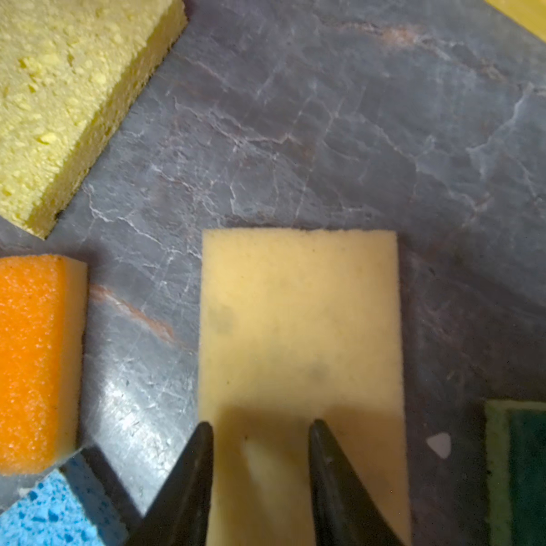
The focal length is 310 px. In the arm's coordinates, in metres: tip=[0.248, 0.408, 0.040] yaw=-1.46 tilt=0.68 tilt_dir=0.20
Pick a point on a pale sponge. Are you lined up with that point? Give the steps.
Pale sponge: pixel (298, 321)
Where the gripper would land if lowered straight down: (252, 437)
Offset right in the image ≈ 0.015 m
Offset up in the image ≈ 0.035 m
Image right, in the arm's axes = (cos(yaw), sin(yaw)) = (cos(-1.46), sin(-1.46)) = (0.111, -0.994)
Image up, in the arm's axes = (-sin(yaw), cos(yaw)) = (0.994, 0.111)
Move = offset right · image right + offset up · image up = 0.015 · (0.111, -0.994) + 0.035 · (0.994, 0.111) = (0.036, -0.011) m
Target = tip + move = (0.248, 0.408) + (0.036, -0.011) = (0.284, 0.397) m
Distance to move = √(0.036² + (-0.011)²) = 0.038 m
Lined up (within 0.02 m)? 0.038 ≥ 0.02, so no
